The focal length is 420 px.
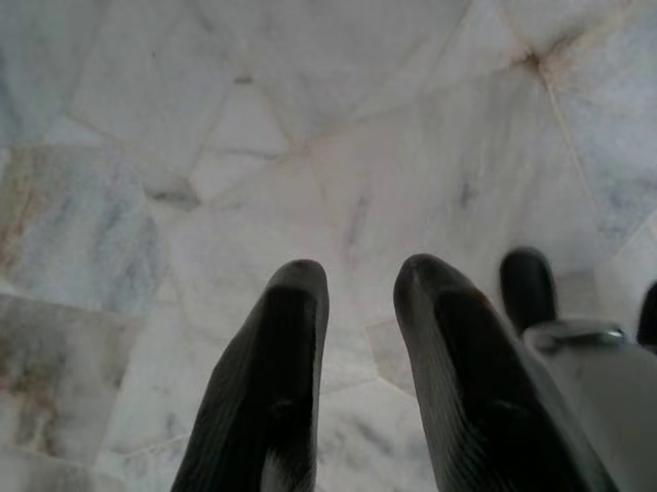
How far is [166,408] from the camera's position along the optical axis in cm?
81.4

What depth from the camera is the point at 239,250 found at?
75.3 cm

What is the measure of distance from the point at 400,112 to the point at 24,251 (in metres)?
0.855

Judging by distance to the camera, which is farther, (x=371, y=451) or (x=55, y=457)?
(x=55, y=457)

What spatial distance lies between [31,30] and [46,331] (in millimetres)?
656

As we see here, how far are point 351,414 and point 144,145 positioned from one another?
64.4 centimetres

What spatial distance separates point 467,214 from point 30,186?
2.993ft

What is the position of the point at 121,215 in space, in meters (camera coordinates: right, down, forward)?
(-0.425, -0.061, 0.835)

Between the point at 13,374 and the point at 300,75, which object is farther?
the point at 13,374

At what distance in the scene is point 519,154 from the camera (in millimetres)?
631

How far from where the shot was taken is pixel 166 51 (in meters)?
0.813

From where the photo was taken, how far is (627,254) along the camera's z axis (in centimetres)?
60.5

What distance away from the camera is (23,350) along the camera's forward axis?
914 millimetres

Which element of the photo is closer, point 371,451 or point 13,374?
point 371,451

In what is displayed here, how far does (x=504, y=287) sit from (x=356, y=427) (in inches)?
13.30

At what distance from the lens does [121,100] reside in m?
0.844

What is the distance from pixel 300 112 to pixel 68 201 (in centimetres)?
54.7

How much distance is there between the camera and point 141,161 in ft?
2.700

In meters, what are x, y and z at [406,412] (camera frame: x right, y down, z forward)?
(0.120, 0.275, 0.685)

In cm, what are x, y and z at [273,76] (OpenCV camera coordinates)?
(-10.4, -29.7, 72.7)

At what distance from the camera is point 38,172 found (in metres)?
0.899
